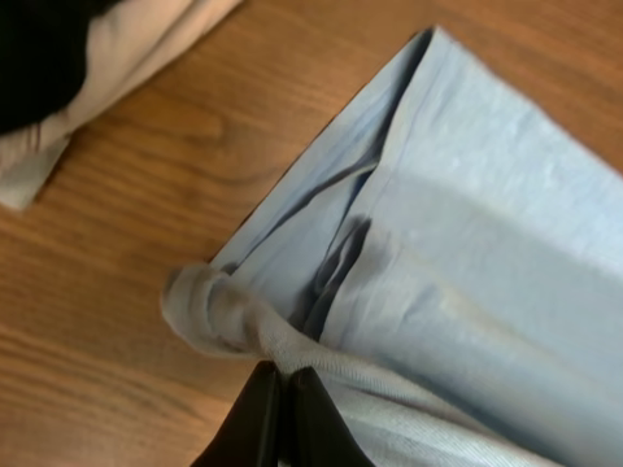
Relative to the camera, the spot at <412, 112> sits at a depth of 0.198 m.
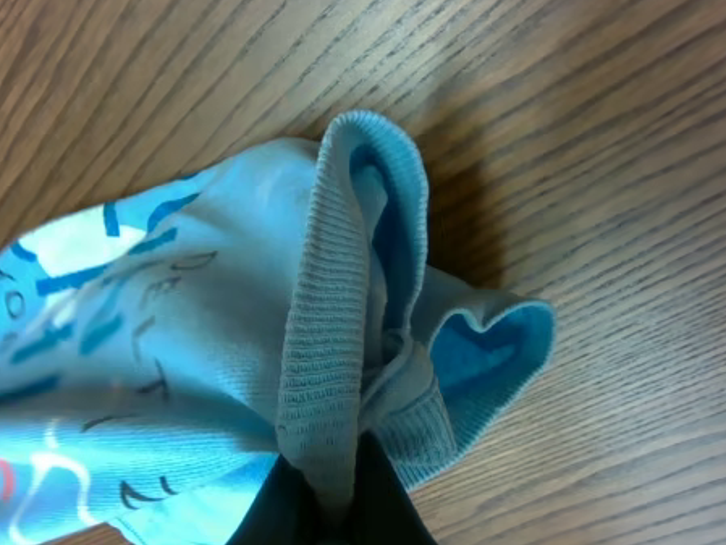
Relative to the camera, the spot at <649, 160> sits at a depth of 0.176 m.
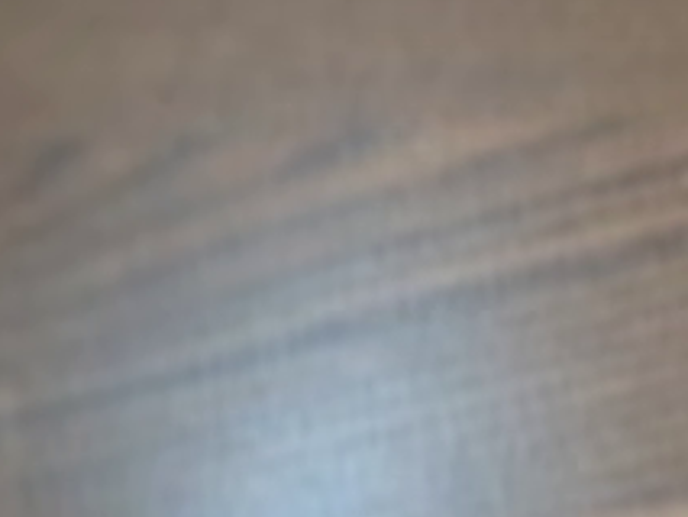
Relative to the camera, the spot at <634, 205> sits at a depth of 0.317 m.
